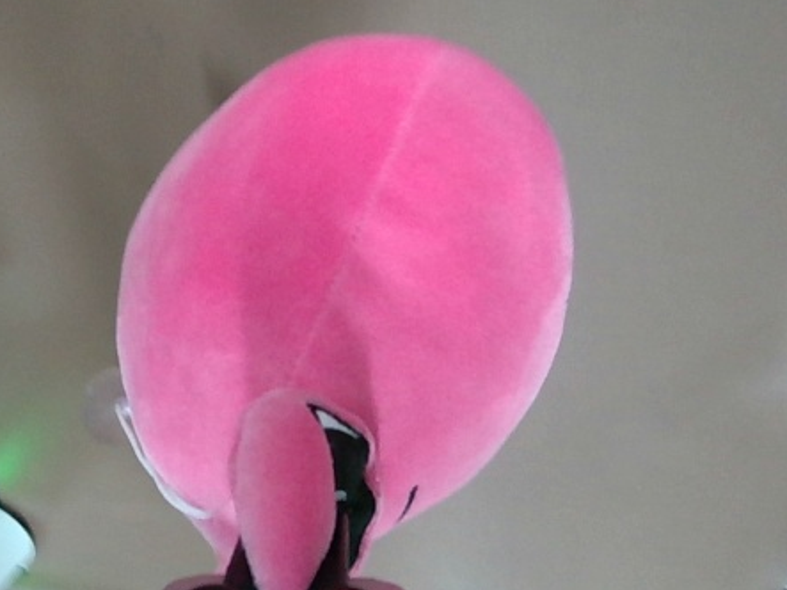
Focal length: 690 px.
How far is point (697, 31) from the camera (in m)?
0.47
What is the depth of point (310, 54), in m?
0.20
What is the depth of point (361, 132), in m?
0.18
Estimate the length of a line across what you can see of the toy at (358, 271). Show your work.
Physical size ~ 15.3 cm
Edge pixels: (180, 510), (505, 77)
Apparent size = sqrt((505 - 180)**2 + (510 - 77)**2) = 541 px
